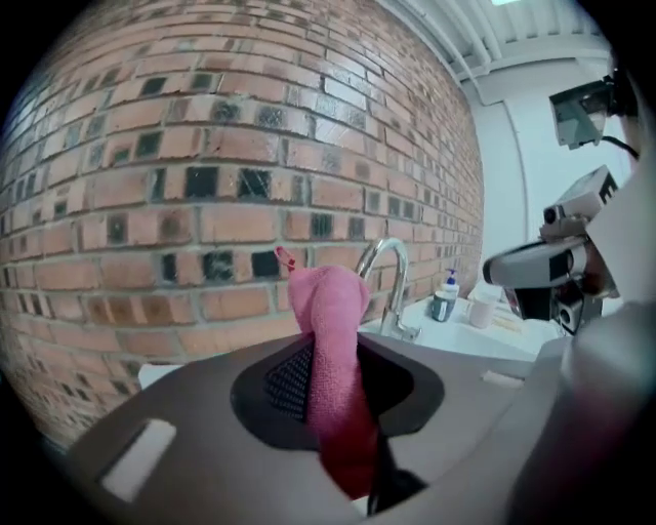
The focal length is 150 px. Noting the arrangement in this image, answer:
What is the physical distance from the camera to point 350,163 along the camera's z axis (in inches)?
10.93

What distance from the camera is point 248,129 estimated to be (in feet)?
0.594

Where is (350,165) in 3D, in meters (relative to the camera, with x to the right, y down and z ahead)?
(0.041, -0.187, 0.279)

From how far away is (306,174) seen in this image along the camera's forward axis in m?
0.242

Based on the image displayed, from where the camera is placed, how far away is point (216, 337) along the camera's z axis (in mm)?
210

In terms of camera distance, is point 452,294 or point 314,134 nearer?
point 314,134

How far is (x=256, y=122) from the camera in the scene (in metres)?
0.183

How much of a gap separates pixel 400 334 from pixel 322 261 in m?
0.230

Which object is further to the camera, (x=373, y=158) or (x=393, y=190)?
(x=393, y=190)

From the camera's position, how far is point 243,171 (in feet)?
0.637

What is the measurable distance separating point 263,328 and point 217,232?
178 millimetres

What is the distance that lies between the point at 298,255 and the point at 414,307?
1.443ft

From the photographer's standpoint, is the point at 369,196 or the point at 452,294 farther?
the point at 452,294

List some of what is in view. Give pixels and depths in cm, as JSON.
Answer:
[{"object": "pink woven cloth", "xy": [330, 338], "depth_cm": 8.9}, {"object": "red-brown brick wall", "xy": [205, 154], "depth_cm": 16.1}]

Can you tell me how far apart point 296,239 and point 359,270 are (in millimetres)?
115

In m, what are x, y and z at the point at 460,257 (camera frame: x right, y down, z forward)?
(0.711, -0.010, 0.691)

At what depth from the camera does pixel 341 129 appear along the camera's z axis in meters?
0.255

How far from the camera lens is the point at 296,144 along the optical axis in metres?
0.222
